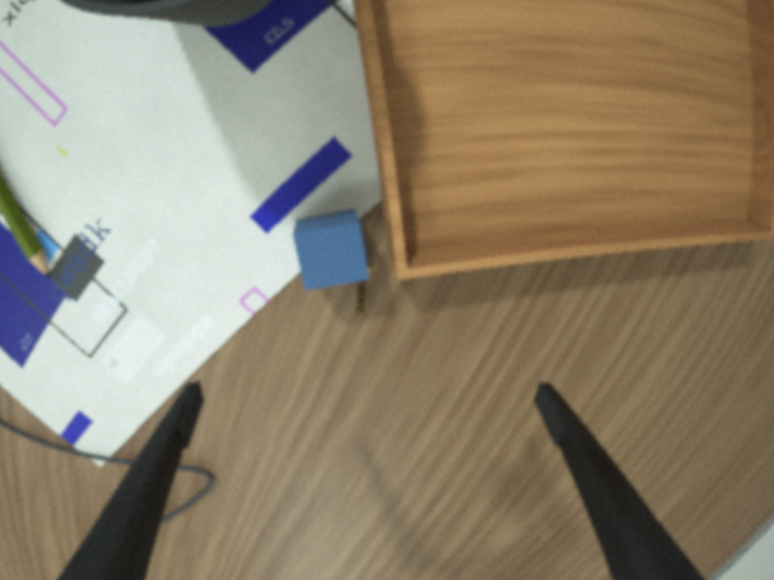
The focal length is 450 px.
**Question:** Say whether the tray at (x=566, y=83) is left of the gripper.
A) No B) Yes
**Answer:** A)

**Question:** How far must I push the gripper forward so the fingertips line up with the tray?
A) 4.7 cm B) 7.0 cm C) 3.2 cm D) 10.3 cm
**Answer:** D)

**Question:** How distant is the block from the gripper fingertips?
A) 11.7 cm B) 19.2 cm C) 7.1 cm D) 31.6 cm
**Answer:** C)

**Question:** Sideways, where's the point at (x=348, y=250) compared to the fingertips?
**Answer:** left by 0.6 cm

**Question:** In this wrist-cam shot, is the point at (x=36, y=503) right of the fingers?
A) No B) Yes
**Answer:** A)

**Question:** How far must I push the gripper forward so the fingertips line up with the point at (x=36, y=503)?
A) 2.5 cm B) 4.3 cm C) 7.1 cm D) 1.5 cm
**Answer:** C)

